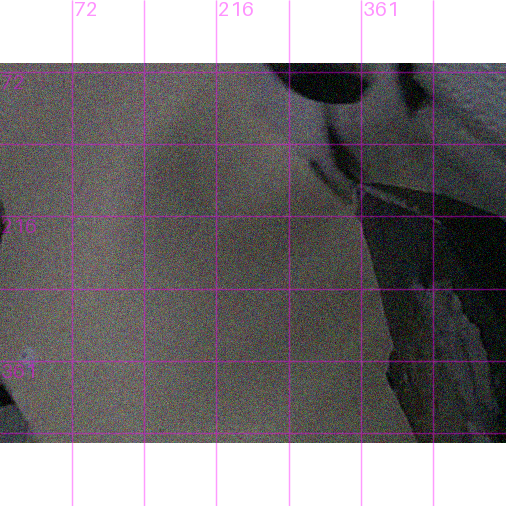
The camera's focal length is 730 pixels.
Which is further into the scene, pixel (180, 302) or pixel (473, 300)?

pixel (180, 302)

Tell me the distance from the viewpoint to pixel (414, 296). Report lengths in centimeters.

9.1 centimetres

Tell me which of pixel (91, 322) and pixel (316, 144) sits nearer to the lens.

pixel (316, 144)

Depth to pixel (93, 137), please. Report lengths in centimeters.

17.8 centimetres

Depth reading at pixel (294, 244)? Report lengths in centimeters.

15.6 centimetres

